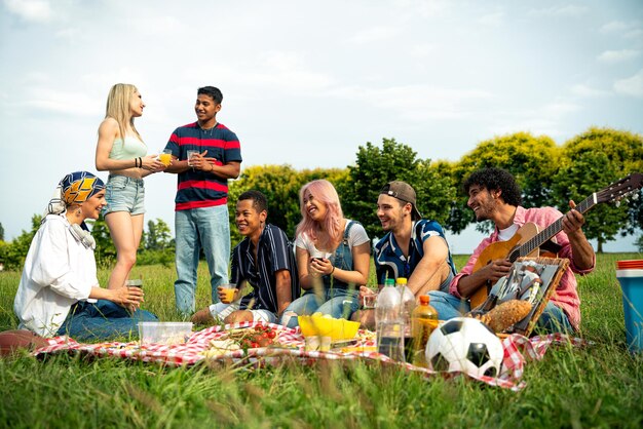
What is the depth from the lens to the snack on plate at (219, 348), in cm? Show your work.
Opposite edges: (202, 353), (240, 349)
Physical size parallel to the image plane ≈ 25.8 cm
Size in the image = √((240 - 202)² + (353 - 349)²) = 38 px
Focal length ≈ 610 px
Distance = focal length · physical size / size in the image = 610 · 25.8 / 38 = 414.2 cm
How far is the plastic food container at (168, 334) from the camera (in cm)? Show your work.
Opposite edges: (138, 333), (191, 333)
Physical size parallel to the image plane ≈ 39.2 cm
Size in the image = 191 - 138 = 53 px
Distance = focal length · physical size / size in the image = 610 · 39.2 / 53 = 451.2 cm
